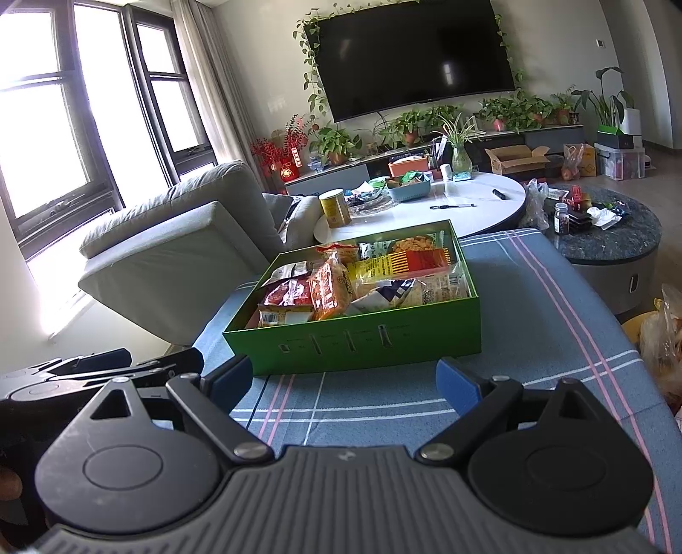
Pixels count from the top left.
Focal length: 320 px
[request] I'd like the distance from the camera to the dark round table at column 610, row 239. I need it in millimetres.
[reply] about 643 millimetres
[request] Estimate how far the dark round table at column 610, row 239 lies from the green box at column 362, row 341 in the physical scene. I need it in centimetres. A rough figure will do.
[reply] about 82 centimetres
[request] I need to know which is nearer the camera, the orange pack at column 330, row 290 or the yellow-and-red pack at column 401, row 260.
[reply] the orange pack
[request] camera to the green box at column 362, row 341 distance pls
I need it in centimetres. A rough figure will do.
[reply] about 30 centimetres
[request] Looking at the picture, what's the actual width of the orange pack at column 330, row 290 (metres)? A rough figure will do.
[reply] about 0.05 metres
